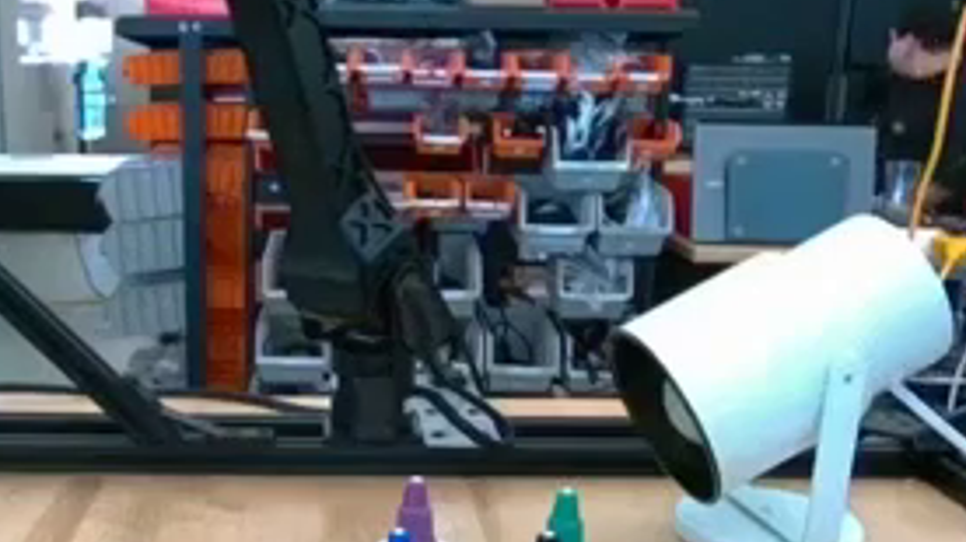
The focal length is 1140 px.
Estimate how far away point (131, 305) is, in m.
2.719
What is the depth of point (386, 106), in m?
2.270
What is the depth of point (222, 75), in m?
2.454
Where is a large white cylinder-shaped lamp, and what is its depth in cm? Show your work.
Position in the image: (757, 365)
Edge pixels: (667, 467), (947, 347)
Apparent size = sqrt((947 - 667)**2 + (467 - 347)**2) = 305 px
Real size ~ 15.6 cm
Distance from the camera = focal length * real size / apparent size = 1140 * 15.6 / 305 = 58.3 cm
